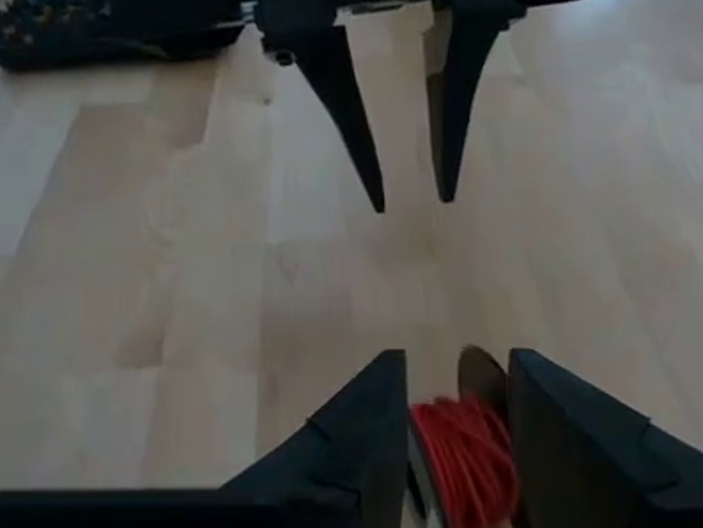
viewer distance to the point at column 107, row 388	10.0 inches
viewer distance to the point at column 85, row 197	13.3 inches
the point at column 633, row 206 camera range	12.1 inches
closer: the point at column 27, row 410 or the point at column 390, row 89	The point at column 27, row 410
